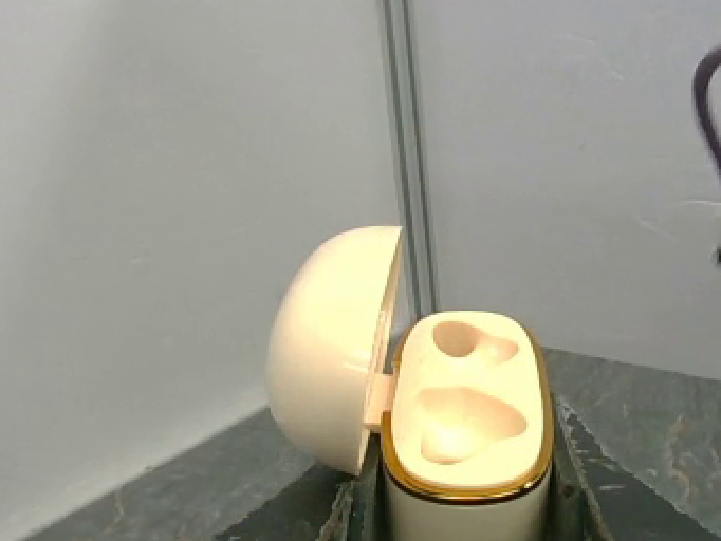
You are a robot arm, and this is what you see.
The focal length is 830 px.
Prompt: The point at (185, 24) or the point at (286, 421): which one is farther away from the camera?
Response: point at (185, 24)

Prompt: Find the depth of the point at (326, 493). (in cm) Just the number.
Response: 10.1

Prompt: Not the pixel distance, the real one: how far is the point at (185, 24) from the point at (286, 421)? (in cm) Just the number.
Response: 72.2

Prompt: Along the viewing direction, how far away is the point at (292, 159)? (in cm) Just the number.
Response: 87.9

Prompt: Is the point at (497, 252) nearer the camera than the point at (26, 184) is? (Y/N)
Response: N

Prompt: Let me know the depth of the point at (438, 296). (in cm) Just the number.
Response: 104.3

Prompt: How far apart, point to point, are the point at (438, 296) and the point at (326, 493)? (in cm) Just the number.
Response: 94.8

